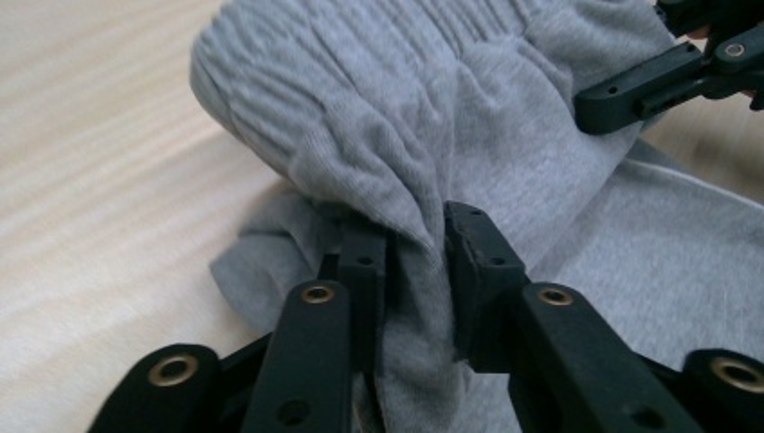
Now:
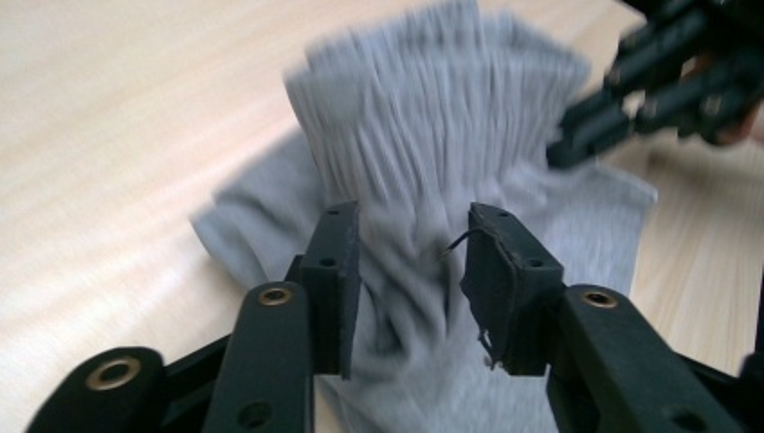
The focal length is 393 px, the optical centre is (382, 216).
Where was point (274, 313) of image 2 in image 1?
on the gripper
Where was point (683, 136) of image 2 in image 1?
moved
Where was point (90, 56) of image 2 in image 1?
[104, 45]
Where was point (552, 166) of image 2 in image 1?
moved
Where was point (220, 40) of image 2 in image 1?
hidden
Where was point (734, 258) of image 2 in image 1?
out of view
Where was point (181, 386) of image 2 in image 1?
on the gripper
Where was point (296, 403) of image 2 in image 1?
on the gripper
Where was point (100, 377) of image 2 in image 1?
on the gripper
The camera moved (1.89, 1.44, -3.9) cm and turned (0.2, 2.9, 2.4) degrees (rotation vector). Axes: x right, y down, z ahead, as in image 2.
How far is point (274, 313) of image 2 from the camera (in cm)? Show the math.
Match in image 1: it moves with the camera, so can't triangulate
Estimated depth ≈ 6.5 cm
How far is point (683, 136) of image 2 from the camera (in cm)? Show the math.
Match in image 1: it moved, so can't triangulate
Estimated depth ≈ 18.3 cm
